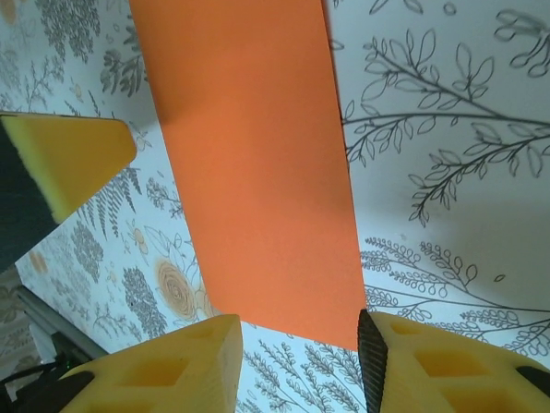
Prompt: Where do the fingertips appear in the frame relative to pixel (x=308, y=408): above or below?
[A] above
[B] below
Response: A

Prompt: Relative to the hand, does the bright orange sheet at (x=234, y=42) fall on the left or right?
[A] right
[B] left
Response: B

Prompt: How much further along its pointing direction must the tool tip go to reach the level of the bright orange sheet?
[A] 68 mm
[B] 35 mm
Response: A

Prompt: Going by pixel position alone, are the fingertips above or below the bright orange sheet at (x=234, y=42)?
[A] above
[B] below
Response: B

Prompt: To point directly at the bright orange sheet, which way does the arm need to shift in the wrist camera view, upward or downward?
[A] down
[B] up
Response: B

